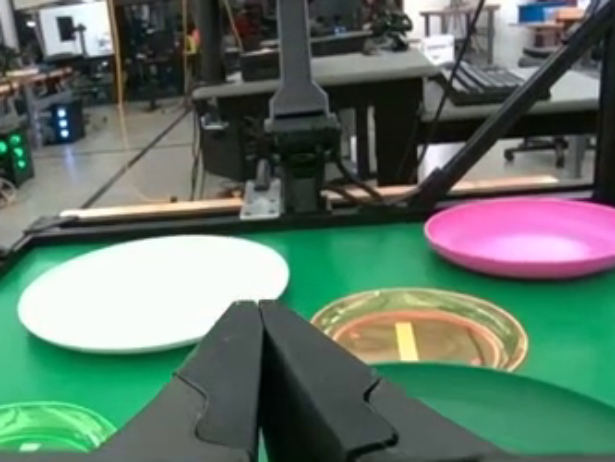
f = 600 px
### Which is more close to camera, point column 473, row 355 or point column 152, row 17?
point column 473, row 355

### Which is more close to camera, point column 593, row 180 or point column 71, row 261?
point column 71, row 261

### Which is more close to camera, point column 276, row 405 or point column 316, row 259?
point column 276, row 405

